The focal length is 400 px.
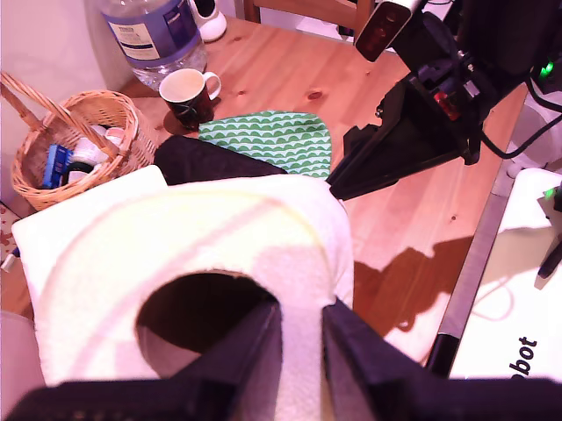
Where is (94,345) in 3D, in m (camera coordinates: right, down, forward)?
(-0.052, 0.035, 0.108)

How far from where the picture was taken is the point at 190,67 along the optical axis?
78.5 centimetres

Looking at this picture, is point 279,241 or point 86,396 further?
point 279,241

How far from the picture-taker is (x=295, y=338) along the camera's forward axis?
0.112 meters

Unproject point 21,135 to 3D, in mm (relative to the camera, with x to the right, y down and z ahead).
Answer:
(-469, -141, 705)

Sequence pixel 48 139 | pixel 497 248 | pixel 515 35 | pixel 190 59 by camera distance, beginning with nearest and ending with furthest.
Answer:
pixel 515 35 → pixel 497 248 → pixel 48 139 → pixel 190 59

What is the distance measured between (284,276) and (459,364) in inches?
18.23

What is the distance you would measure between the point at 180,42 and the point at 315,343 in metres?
0.743

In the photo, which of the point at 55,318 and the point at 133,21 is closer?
the point at 55,318

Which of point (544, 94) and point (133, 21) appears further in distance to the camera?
point (133, 21)

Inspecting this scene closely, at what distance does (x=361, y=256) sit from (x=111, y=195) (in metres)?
0.369

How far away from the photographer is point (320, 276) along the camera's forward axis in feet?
0.362

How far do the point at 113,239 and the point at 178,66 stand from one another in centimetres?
73.4

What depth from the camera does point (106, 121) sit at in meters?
0.721

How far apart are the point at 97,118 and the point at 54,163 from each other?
0.367 ft

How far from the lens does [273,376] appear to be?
0.110 metres

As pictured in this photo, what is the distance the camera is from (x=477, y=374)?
47.7 centimetres

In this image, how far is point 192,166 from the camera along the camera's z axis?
0.632m

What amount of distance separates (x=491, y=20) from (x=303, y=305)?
0.260 meters

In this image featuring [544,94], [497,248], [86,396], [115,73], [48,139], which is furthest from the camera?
[115,73]

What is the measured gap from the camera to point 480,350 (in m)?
0.491

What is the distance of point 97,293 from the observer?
107 mm

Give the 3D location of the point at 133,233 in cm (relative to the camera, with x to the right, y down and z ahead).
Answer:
(-4.1, 0.5, 10.7)
